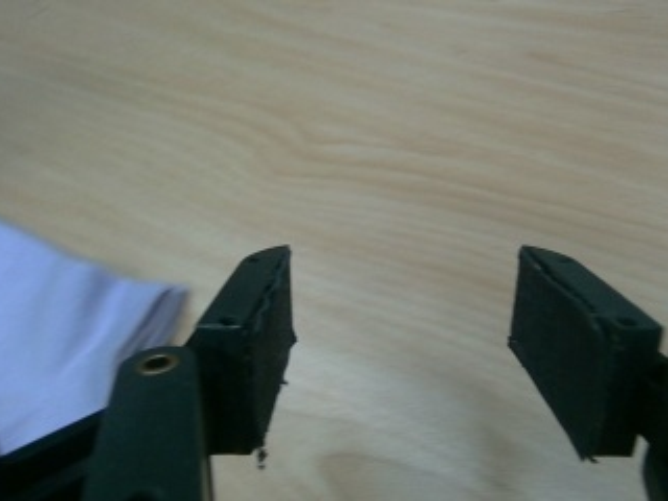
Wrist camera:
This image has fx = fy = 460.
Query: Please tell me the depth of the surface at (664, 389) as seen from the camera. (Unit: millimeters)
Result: 63
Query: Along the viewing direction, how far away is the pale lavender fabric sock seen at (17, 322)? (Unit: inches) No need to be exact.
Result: 7
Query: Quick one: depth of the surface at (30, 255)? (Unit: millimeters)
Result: 200
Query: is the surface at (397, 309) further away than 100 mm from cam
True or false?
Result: True
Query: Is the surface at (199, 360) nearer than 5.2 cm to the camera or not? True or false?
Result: False
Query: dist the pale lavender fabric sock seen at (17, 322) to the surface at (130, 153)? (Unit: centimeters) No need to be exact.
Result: 10
